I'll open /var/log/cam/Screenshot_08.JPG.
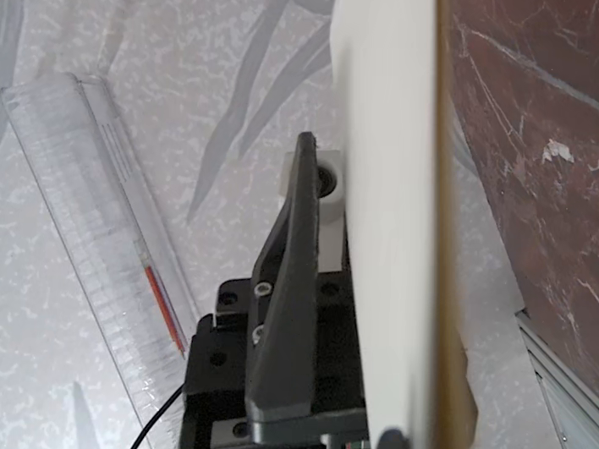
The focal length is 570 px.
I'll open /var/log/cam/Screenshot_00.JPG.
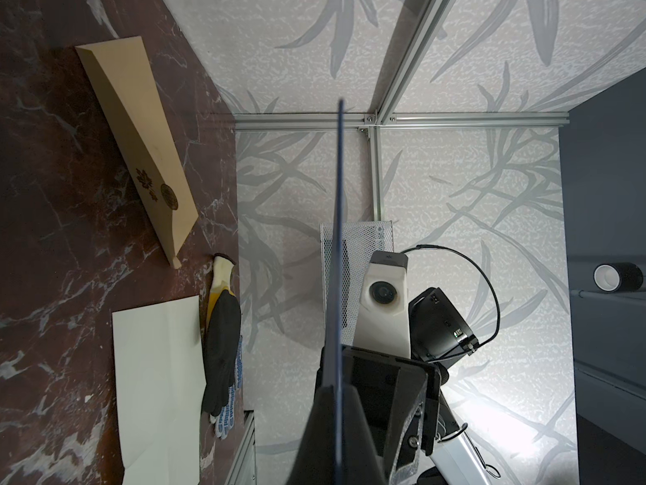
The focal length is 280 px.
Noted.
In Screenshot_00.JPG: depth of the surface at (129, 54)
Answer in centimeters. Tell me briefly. The surface at (129, 54) sits about 30 cm away.
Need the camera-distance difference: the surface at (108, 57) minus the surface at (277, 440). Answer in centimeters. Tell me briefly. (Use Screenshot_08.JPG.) 42 cm more distance.
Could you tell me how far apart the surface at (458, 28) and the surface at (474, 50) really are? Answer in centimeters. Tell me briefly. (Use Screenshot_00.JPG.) Estimated: 8 cm.
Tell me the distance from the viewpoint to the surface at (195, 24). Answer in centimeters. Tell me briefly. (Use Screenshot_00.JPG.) Approximately 47 cm.
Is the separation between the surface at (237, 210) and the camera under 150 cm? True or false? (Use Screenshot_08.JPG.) True
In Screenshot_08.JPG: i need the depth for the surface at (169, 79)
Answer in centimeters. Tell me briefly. The surface at (169, 79) sits about 62 cm away.
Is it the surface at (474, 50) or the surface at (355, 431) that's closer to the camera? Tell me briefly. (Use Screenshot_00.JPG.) Should be the surface at (355, 431).
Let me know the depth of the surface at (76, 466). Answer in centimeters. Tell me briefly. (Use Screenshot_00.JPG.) About 22 cm from the camera.
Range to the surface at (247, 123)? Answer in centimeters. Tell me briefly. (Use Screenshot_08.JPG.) It's 63 cm away.
